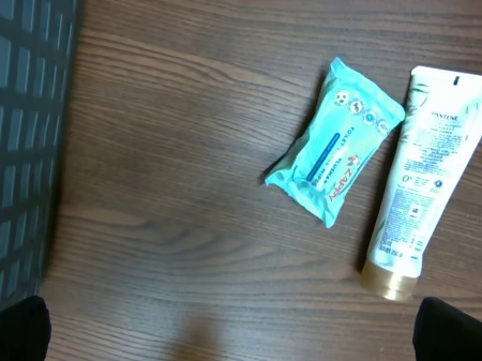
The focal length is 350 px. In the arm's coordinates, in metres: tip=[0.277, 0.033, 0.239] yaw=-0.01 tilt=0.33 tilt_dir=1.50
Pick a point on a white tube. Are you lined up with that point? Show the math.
White tube: at (454, 98)
Going straight down, the gripper lands at: (220, 195)
Gap right in the picture ≈ 0.214 m
Gap up in the picture ≈ 0.095 m
Picture right, in the arm's axes = (cos(yaw), sin(yaw)) = (cos(-0.01), sin(-0.01)) = (1.000, -0.010)
Picture up, in the arm's axes = (-sin(yaw), cos(yaw)) = (0.010, 1.000)
Move = gap right × picture right + gap up × picture up = 0.214 × (1.000, -0.010) + 0.095 × (0.010, 1.000) = (0.215, 0.093) m
New position = tip + move = (0.277, 0.033) + (0.215, 0.093) = (0.492, 0.126) m
Length of the move = √(0.215² + 0.093²) = 0.234 m
Lined up (within 0.02 m)? 0.234 ≥ 0.02, so no
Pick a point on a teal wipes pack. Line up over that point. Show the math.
Teal wipes pack: at (359, 114)
Going straight down, the gripper lands at: (220, 195)
Gap right in the picture ≈ 0.120 m
Gap up in the picture ≈ 0.077 m
Picture right, in the arm's axes = (cos(yaw), sin(yaw)) = (cos(-0.01), sin(-0.01)) = (1.000, -0.010)
Picture up, in the arm's axes = (-sin(yaw), cos(yaw)) = (0.010, 1.000)
Move = gap right × picture right + gap up × picture up = 0.120 × (1.000, -0.010) + 0.077 × (0.010, 1.000) = (0.121, 0.076) m
New position = tip + move = (0.277, 0.033) + (0.121, 0.076) = (0.398, 0.109) m
Length of the move = √(0.121² + 0.076²) = 0.143 m
Lined up before the move (within 0.02 m)? 0.143 ≥ 0.02, so no
